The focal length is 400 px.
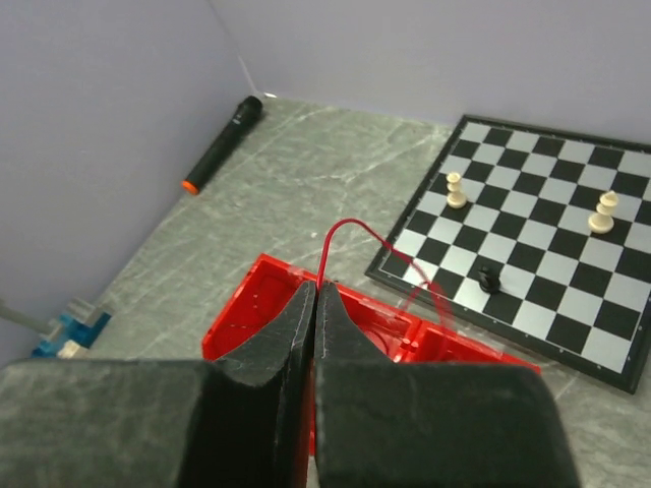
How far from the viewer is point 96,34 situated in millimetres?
634

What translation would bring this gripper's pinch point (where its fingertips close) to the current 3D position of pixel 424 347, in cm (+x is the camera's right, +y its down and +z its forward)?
(10.2, 9.3, 27.3)

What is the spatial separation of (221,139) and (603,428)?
754mm

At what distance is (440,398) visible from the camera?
32mm

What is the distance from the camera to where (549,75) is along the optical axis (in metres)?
0.512

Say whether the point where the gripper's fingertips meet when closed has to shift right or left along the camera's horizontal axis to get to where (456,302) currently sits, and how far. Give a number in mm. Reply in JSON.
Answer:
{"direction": "right", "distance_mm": 154}

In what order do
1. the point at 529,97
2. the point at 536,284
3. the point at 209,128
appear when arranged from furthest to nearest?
1. the point at 209,128
2. the point at 529,97
3. the point at 536,284

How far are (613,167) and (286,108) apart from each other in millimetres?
600

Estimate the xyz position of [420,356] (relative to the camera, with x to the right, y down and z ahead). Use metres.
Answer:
(0.091, 0.120, 0.417)

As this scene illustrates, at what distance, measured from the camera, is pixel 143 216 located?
0.791 m

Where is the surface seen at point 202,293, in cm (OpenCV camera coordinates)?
(-21.3, 8.4, 65.2)

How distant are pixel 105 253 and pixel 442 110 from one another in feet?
2.179

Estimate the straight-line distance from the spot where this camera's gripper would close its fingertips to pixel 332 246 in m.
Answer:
0.466

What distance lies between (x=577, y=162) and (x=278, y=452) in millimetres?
592

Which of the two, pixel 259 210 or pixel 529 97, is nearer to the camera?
pixel 529 97

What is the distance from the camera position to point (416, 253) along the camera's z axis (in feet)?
1.760

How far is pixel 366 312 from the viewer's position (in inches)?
18.76

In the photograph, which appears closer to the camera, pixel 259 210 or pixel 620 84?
pixel 620 84

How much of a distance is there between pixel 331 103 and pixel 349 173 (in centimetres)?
20.3

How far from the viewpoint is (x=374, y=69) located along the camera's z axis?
67.1 cm

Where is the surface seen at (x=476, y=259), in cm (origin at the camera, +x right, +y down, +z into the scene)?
(18.1, 2.2, 50.3)

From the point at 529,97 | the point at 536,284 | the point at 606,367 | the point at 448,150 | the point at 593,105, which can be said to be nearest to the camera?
the point at 606,367

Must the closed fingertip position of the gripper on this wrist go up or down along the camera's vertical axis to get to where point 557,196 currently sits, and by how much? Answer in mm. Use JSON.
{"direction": "up", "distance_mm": 77}

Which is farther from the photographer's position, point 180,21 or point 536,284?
point 180,21

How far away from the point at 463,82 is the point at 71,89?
2.009 feet

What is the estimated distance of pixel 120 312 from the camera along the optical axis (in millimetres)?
690

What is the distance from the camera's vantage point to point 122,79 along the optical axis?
2.247ft
